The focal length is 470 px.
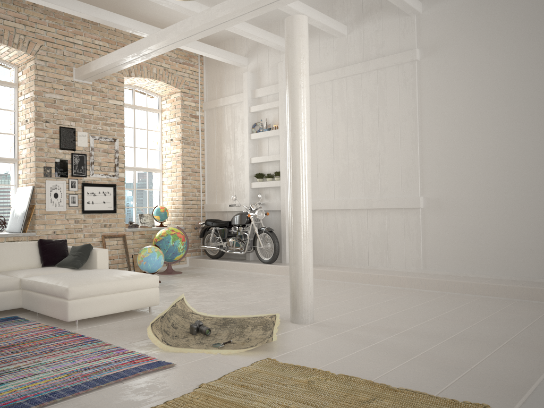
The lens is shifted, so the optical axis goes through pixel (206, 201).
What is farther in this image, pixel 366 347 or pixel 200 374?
pixel 366 347

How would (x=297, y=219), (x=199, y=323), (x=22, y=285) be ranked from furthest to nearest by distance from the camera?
(x=22, y=285) → (x=297, y=219) → (x=199, y=323)

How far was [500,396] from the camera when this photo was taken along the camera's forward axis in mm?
2815

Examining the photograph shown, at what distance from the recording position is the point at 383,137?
24.8 feet

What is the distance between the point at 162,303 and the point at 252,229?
3.50 m

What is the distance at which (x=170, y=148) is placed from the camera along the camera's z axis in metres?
10.2

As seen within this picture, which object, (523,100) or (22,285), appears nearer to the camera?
(22,285)

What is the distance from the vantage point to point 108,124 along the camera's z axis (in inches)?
343

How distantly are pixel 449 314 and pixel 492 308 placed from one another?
65cm

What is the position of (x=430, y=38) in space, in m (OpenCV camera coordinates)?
(3.34, -2.44, 7.08)

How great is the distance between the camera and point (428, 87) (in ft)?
23.3

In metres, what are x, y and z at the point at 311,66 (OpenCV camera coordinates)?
(1.88, -2.44, 8.54)

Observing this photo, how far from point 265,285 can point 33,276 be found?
135 inches

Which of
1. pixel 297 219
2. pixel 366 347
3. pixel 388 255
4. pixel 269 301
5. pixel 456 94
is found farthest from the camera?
pixel 388 255

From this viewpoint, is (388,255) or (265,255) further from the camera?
(265,255)

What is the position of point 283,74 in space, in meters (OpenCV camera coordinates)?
(1.42, -2.36, 8.79)

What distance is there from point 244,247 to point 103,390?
244 inches

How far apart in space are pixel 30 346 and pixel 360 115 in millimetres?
6166

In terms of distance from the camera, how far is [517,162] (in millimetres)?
6274

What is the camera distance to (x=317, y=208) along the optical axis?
8.34m

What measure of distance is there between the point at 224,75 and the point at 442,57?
14.5 ft

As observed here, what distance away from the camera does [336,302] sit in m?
5.84

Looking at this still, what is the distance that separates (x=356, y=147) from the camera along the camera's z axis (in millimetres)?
7893
